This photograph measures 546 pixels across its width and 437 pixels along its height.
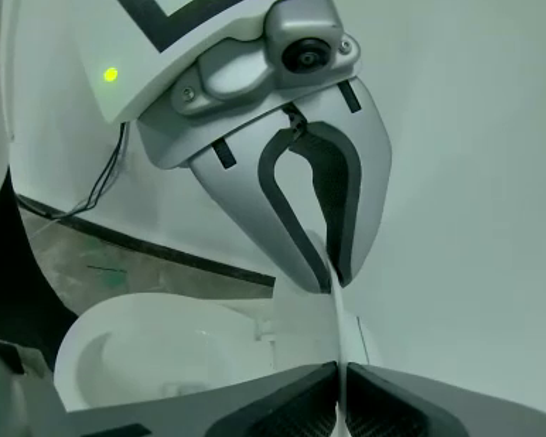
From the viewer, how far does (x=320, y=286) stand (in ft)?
0.360

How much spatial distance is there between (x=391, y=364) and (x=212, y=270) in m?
0.853

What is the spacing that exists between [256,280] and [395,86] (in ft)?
3.205

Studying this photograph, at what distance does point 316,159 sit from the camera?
0.408ft

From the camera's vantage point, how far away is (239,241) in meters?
0.924

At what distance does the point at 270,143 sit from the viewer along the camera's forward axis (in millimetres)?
93

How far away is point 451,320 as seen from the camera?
39.3 cm

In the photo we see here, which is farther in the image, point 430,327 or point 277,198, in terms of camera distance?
point 430,327

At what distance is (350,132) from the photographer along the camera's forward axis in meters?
0.090

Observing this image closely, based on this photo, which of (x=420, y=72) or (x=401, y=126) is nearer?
(x=420, y=72)

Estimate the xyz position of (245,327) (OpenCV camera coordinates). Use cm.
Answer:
(-7.3, 24.0, 45.8)

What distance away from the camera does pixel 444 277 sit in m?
0.468

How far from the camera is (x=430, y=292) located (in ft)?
1.615

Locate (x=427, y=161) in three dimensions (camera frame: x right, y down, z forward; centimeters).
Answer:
(48.9, -21.3, 58.6)

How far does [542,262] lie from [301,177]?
722 mm

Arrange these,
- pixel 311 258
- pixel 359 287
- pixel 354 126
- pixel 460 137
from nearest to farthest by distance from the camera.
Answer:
1. pixel 354 126
2. pixel 311 258
3. pixel 460 137
4. pixel 359 287

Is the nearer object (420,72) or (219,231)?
(420,72)

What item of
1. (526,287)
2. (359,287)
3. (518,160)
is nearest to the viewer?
(526,287)

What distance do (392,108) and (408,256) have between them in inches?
18.96

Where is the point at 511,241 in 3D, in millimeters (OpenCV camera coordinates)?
(585, 26, 321)

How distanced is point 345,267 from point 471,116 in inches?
28.65

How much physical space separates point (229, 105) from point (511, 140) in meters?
0.815

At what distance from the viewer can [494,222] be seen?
0.383 m
